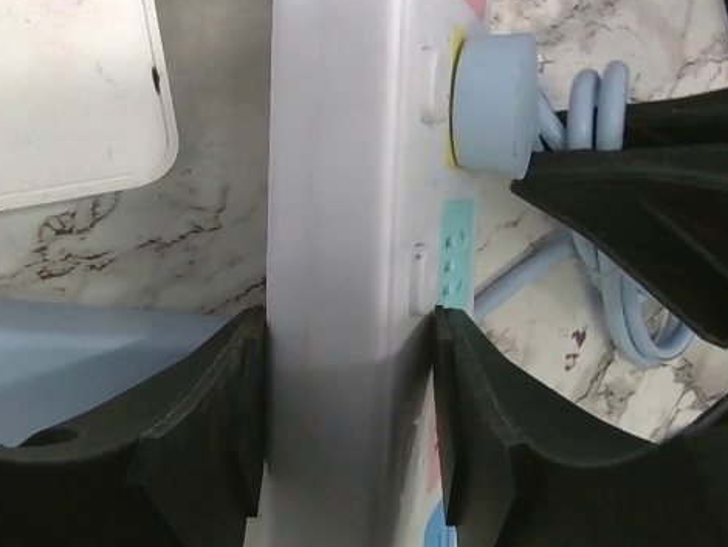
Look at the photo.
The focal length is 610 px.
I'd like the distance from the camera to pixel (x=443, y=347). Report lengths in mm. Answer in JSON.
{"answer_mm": 124}
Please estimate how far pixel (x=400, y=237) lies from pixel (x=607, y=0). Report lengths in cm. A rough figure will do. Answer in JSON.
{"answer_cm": 19}
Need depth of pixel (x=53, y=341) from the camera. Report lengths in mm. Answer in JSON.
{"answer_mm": 128}
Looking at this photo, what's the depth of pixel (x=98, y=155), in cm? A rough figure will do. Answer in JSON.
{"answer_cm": 13}
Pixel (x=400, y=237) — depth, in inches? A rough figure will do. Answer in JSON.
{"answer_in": 5}
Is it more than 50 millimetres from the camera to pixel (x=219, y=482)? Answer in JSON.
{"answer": true}
